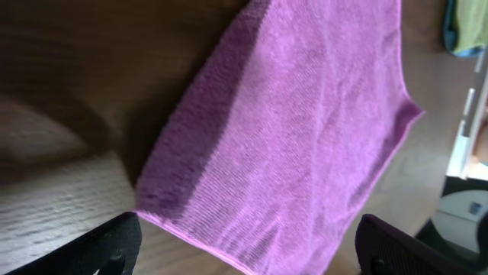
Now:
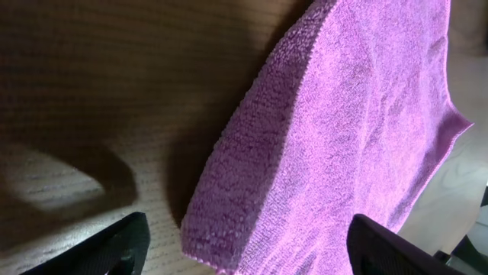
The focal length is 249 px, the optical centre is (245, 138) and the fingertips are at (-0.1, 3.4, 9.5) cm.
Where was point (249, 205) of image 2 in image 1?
[195, 165]
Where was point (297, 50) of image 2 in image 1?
[246, 30]
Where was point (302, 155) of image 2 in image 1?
[259, 132]
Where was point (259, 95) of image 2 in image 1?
[211, 71]
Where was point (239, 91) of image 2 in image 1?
[192, 67]
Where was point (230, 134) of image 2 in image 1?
[184, 106]
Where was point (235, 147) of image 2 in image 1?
[187, 118]
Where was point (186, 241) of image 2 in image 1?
[139, 198]
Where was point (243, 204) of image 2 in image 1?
[190, 164]
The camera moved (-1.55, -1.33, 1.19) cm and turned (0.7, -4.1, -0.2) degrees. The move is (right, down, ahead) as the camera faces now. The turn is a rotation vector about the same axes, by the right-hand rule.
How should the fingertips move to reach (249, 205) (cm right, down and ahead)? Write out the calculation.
In image 1: (195, 165)
Lens distortion: small
With the camera's turn undone = (195, 165) rotated by (-0.7, 4.1, 0.2) degrees = (213, 168)
Shift in y = 168 - 205 = -37 px
Pixels from centre = 168 - 138 = 30 px
Depth = (focal length × move down - pixels from centre × move ahead) / shift = (249 × (-1.33) - 30 × 1.19) / (-37) = (-331.17 - 35.7) / (-37) = -366.87 / (-37) = 9.9 cm
Right of the camera = (x - centre x) × depth / focal length = (249 - 245) × 9.9 / 249 = 0.2 cm
Down from the camera = (y - centre y) × depth / focal length = (205 - 138) × 9.9 / 249 = 2.7 cm
Offset = (right, down, depth) - fingertips = (0.2, 2.7, 9.9) - (-0.1, 3.4, 9.5) = (0.3, -0.7, 0.4) cm
Between the fingers? maybe
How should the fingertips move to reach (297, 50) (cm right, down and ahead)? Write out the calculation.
In image 1: (246, 30)
Lens distortion: small
With the camera's turn undone = (246, 30) rotated by (-0.7, 4.1, 0.2) degrees = (264, 33)
Shift in x = 264 - 297 = -33 px
Pixels from centre = 264 - 245 = 19 px
Depth = (focal length × move right - pixels from centre × move ahead) / shift = (249 × (-1.55) - 19 × 1.19) / (-33) = (-385.95 - 22.61) / (-33) = -408.56 / (-33) = 12.4 cm
Right of the camera = (x - centre x) × depth / focal length = (297 - 245) × 12.4 / 249 = 2.6 cm
Down from the camera = (y - centre y) × depth / focal length = (50 - 138) × 12.4 / 249 = -4.4 cm
Offset = (right, down, depth) - fingertips = (2.6, -4.4, 12.4) - (-0.1, 3.4, 9.5) = (2.7, -7.8, 2.9) cm
Between the fingers? no
